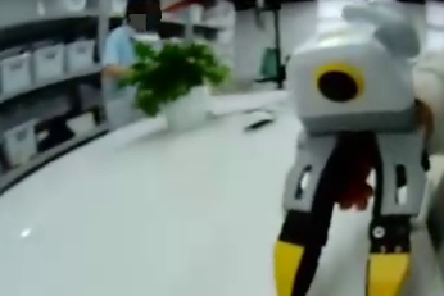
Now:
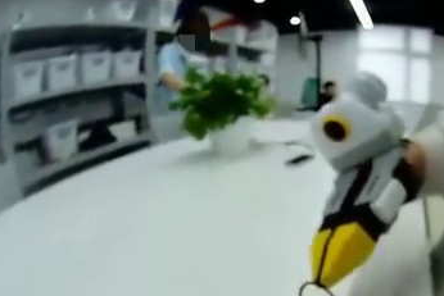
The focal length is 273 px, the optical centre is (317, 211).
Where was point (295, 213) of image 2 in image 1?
[256, 179]
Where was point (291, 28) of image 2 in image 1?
[249, 4]
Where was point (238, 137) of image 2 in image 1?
[193, 110]
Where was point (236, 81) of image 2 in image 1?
[187, 49]
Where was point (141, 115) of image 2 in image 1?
[99, 106]
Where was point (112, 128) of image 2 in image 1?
[70, 123]
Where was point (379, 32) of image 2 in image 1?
[338, 1]
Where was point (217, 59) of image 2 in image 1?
[172, 40]
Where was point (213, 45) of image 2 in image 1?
[167, 25]
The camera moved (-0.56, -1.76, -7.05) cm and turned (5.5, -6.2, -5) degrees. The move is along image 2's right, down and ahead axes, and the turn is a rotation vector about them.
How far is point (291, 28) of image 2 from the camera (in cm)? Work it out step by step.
Same point in image 1: (249, 4)
Lens distortion: too large to triangulate
Estimated depth ≈ 408.0 cm
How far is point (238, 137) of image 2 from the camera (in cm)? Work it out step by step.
Same point in image 1: (193, 110)
Lens distortion: too large to triangulate
Estimated depth ≈ 86.4 cm
